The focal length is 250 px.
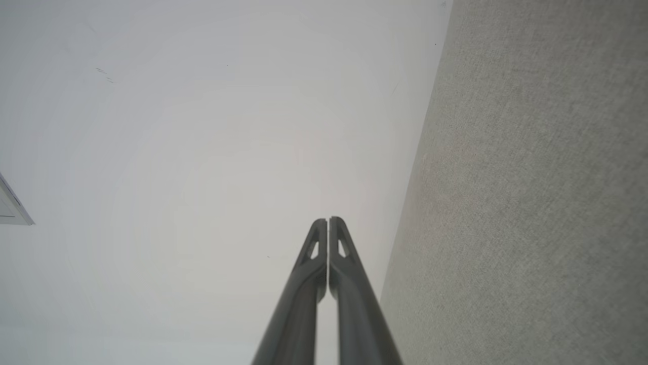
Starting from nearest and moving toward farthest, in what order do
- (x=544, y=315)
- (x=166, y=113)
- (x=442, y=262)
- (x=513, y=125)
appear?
1. (x=544, y=315)
2. (x=513, y=125)
3. (x=442, y=262)
4. (x=166, y=113)

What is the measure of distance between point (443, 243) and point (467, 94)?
160 millimetres

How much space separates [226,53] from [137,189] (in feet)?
1.143

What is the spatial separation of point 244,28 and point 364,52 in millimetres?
218

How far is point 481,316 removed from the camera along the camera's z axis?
20.8 cm

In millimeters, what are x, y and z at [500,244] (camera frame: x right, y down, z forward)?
(137, 48, 188)

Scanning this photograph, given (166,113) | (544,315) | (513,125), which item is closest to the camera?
(544,315)

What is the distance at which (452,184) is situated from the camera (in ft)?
0.870

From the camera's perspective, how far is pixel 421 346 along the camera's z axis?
32.5 cm

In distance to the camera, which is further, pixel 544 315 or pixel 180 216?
pixel 180 216

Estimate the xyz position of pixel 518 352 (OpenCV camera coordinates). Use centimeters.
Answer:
(13.7, 11.9, 16.8)

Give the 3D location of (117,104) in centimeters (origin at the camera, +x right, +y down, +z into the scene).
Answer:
(-39.4, -15.0, 47.1)

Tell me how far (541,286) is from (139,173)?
0.650 metres

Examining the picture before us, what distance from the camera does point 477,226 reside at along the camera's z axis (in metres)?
0.218

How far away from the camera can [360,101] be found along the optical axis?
1.610ft

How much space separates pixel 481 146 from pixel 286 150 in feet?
1.234

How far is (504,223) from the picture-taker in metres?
0.186

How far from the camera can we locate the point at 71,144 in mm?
491

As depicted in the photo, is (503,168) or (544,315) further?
(503,168)

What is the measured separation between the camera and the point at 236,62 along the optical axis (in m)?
0.457

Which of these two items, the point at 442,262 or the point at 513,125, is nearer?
the point at 513,125

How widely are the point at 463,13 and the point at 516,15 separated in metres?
0.105

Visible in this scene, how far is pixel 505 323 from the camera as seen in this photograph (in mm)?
180
